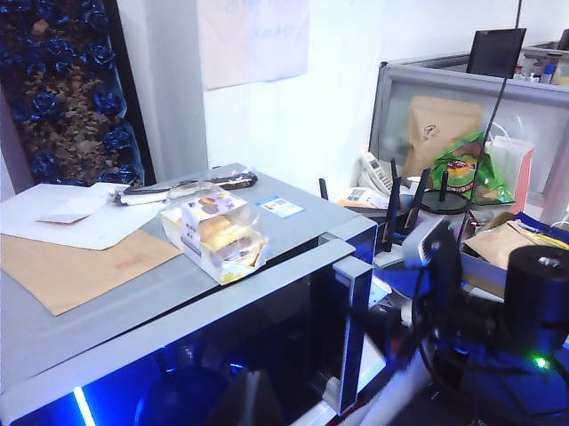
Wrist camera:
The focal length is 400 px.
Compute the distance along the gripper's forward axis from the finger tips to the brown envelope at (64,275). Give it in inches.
10.5 inches forward.
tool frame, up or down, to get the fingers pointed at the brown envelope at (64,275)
The gripper should go down.
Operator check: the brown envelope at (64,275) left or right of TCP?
Easy: left.
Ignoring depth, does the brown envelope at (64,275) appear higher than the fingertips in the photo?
Yes.
